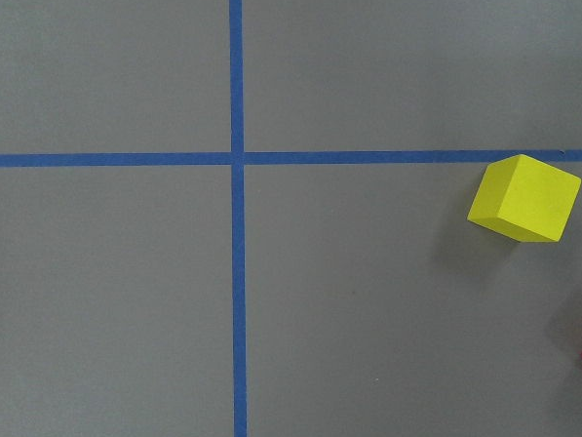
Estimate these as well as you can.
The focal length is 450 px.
1. Find the depth of the spot at (x=71, y=300). In centimeters, please. Return JSON.
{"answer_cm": 35.1}
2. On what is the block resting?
On a grey surface
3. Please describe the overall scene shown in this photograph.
The photograph shows a plain grey surface marked with two blue lines that cross each other at roughly right angles. A bright yellow block rests on the right side, close to the horizontal line. Shadows fall on the surface beside the block and near the lower right edge of the view.
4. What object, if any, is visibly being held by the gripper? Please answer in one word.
Nothing
